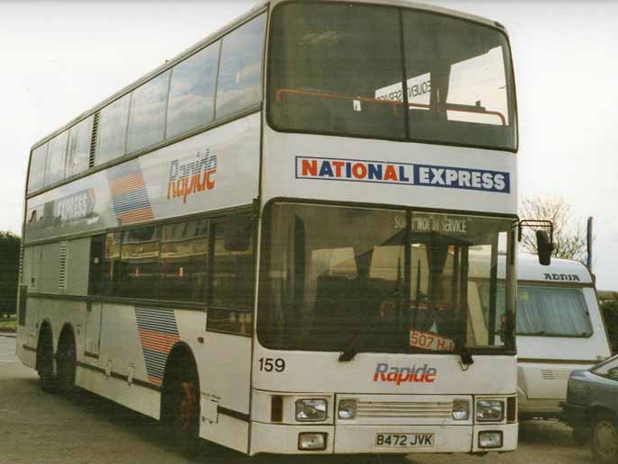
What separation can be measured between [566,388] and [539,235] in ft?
14.7

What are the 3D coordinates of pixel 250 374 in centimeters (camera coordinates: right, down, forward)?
(-49, 118, 861)

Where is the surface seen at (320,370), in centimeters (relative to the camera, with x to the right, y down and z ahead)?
(9, 113, 845)

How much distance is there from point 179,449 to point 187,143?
310cm

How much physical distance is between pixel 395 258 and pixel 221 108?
2.46m

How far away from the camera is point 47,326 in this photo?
54.3 ft

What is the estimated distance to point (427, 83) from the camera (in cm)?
909

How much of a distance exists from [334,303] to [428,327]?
90 cm

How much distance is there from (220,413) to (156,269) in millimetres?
2592

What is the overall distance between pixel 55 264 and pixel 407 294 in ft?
29.5

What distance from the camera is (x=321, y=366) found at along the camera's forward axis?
8462 millimetres

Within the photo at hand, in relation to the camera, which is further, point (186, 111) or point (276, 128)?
point (186, 111)

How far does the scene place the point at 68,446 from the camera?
36.2 feet

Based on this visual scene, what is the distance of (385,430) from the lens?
28.2 feet

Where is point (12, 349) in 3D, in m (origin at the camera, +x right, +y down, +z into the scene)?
(-8.47, 3.35, 29.62)

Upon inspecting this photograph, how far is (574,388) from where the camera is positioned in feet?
37.7

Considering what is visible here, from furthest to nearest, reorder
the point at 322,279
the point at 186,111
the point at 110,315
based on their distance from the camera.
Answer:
the point at 110,315
the point at 186,111
the point at 322,279

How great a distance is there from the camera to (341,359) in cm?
849

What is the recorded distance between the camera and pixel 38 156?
1842 centimetres

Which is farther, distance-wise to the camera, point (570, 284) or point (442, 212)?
point (570, 284)

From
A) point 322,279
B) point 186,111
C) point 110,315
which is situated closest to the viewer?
point 322,279

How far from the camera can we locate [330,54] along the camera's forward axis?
8.87 m

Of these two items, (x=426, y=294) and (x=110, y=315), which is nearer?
(x=426, y=294)
